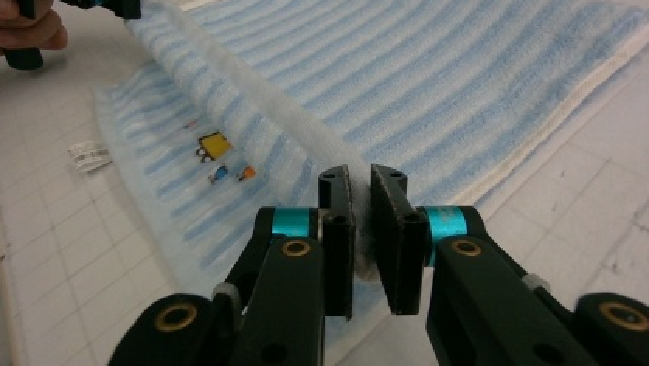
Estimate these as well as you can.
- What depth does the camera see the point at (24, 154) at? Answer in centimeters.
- I'd estimate 22.7 cm.
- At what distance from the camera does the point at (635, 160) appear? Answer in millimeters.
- Roughly 144 mm from the viewpoint.
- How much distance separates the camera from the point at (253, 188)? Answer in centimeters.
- The depth is 17.2 cm.
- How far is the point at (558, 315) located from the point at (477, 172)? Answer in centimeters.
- Around 10.4 cm, point to point.
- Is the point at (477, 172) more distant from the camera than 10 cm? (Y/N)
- Y
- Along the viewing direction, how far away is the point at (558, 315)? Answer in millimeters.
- Looks like 57 mm.
